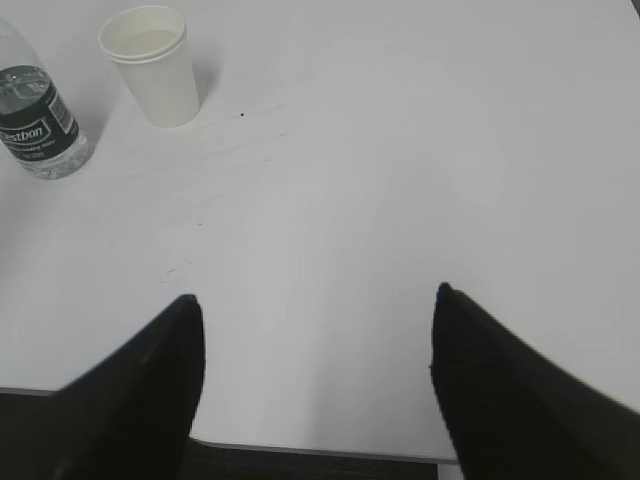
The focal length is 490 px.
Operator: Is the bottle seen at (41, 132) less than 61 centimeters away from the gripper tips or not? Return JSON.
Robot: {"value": true}
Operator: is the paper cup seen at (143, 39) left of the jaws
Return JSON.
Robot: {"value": true}
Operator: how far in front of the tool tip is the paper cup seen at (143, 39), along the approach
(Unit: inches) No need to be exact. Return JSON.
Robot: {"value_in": 14}
